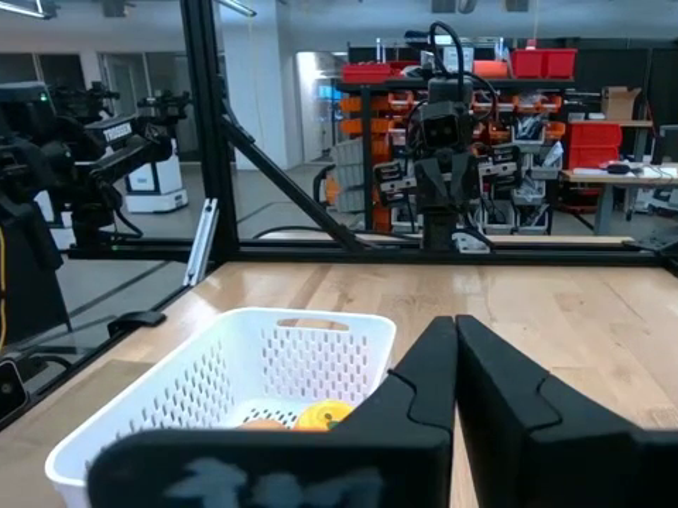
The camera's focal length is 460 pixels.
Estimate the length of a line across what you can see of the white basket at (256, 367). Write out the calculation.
True size ≈ 21.4 cm
Opposite edges: (55, 447), (391, 320)
Size in pixels = √((391 - 55)² + (447 - 320)²) = 359 px
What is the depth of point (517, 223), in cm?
229.1
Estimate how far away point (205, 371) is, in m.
0.338
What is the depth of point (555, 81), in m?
2.057
